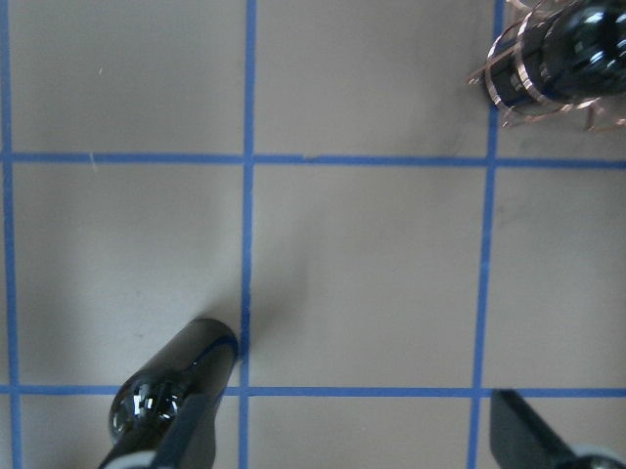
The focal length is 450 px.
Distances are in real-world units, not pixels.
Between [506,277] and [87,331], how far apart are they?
0.44 metres

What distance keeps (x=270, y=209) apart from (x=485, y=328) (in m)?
0.26

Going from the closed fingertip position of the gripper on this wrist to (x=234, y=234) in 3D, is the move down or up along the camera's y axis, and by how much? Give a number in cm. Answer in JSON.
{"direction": "up", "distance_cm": 5.8}

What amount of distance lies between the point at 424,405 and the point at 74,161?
1.442 feet

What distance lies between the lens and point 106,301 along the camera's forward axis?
0.47 metres

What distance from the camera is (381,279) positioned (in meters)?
0.47

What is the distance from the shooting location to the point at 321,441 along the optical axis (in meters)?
0.48

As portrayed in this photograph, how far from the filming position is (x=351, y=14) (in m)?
0.44

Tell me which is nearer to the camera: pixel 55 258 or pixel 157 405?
pixel 157 405

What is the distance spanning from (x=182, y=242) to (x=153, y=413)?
0.19 m

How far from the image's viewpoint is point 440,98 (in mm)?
452

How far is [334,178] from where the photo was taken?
45.7 centimetres

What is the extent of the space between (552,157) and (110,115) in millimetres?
446

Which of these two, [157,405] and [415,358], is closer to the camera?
[157,405]

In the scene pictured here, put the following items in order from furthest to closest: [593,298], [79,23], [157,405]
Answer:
1. [593,298]
2. [79,23]
3. [157,405]

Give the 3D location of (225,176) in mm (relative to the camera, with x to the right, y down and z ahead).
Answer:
(-94, -56, 455)

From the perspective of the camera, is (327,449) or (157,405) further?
(327,449)

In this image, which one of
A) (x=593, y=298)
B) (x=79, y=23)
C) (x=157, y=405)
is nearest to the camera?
(x=157, y=405)

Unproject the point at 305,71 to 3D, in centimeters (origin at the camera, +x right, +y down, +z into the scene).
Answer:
(-1.3, -15.8, 44.7)

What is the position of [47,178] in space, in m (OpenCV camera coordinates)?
(-0.273, -0.054, 0.453)

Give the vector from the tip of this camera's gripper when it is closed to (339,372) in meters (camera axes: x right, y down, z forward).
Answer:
(0.011, 0.088, 0.315)

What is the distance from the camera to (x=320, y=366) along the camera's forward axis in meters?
0.47

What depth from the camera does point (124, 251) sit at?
461 mm

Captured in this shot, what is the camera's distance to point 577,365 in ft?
1.57

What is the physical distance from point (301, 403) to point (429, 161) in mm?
284

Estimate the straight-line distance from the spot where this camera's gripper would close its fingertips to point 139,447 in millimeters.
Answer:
177

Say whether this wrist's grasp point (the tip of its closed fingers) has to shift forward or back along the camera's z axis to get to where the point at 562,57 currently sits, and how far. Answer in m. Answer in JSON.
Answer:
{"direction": "forward", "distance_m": 0.141}
